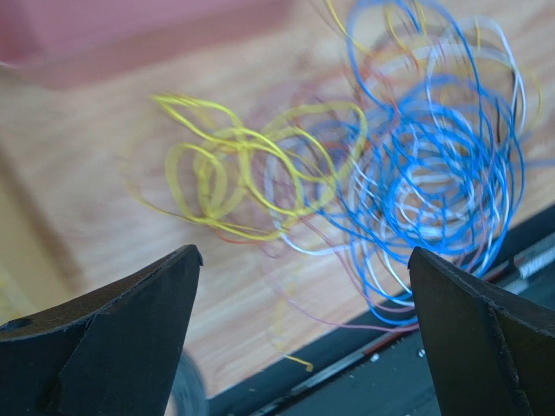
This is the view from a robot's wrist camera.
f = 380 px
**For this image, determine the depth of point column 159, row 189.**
27.6 cm

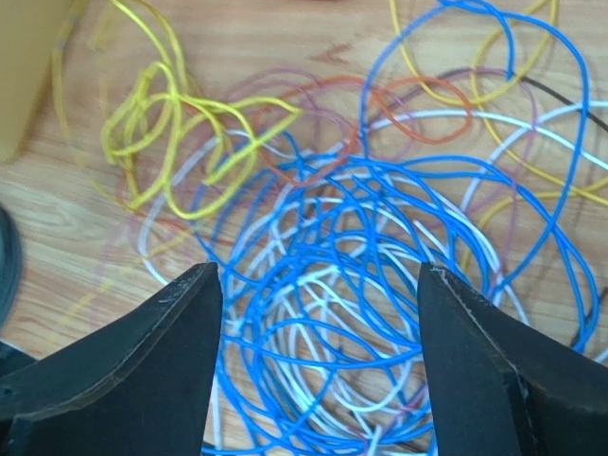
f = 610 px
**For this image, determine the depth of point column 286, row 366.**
27.3 cm

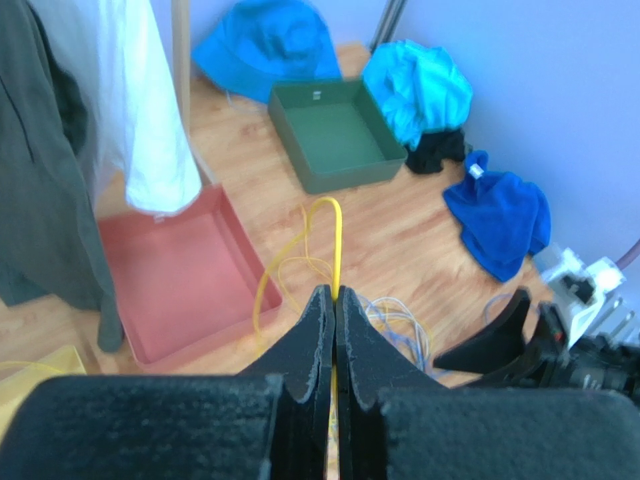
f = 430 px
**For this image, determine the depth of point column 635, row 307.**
73.5 cm

